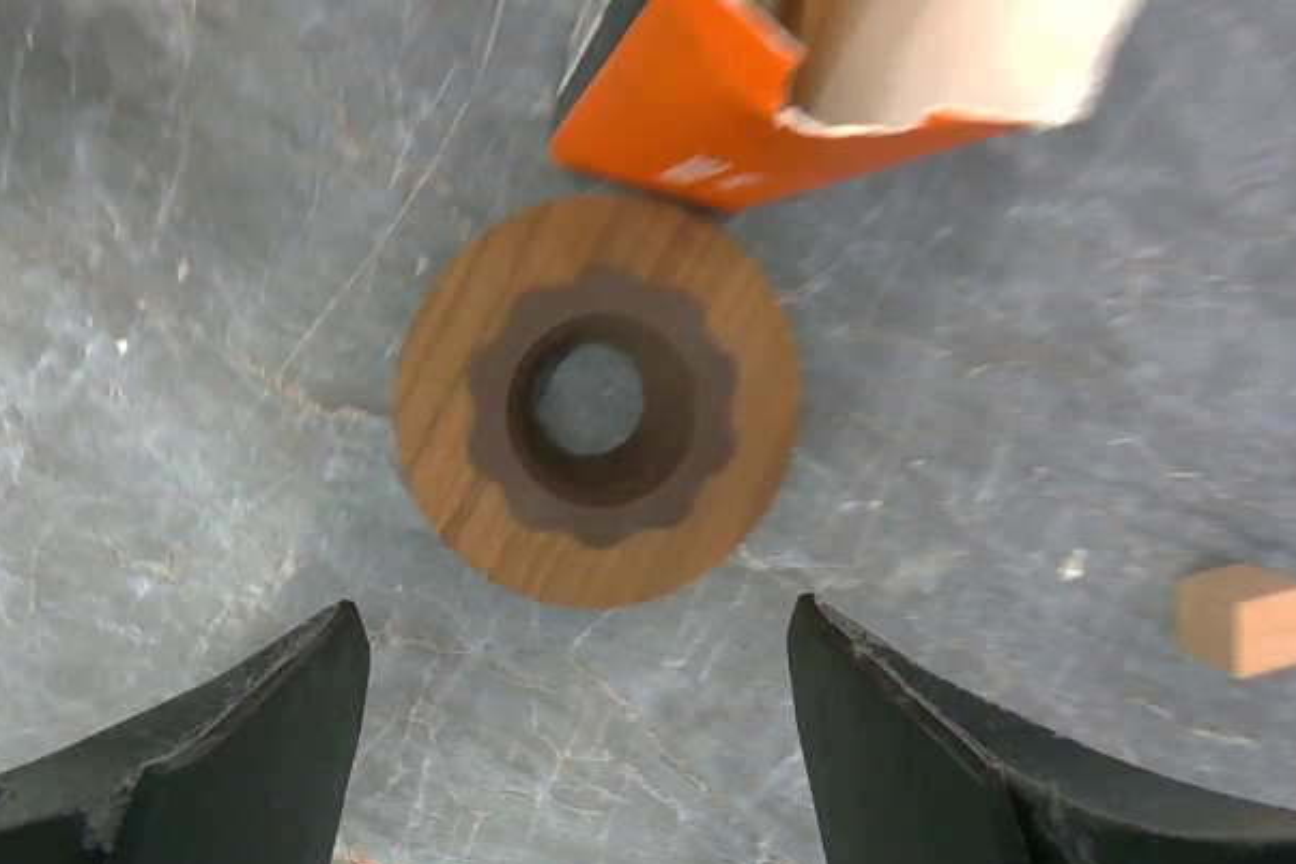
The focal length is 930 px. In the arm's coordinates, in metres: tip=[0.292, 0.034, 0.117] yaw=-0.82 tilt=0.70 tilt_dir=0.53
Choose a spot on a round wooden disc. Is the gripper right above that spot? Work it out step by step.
Round wooden disc: pixel (650, 241)
Where the gripper would land: (520, 519)
Gap right in the picture ≈ 0.032 m
Gap up in the picture ≈ 0.065 m
Picture right, in the arm's axes = (cos(yaw), sin(yaw)) = (cos(-0.82), sin(-0.82)) = (0.682, -0.731)
Picture up, in the arm's axes = (-sin(yaw), cos(yaw)) = (0.731, 0.682)
Move = gap right × picture right + gap up × picture up = 0.032 × (0.682, -0.731) + 0.065 × (0.731, 0.682) = (0.069, 0.021) m
Target = tip + move = (0.292, 0.034) + (0.069, 0.021) = (0.361, 0.055) m
Distance to move = √(0.069² + 0.021²) = 0.072 m
Lined up (within 0.02 m)? 0.072 ≥ 0.02, so no
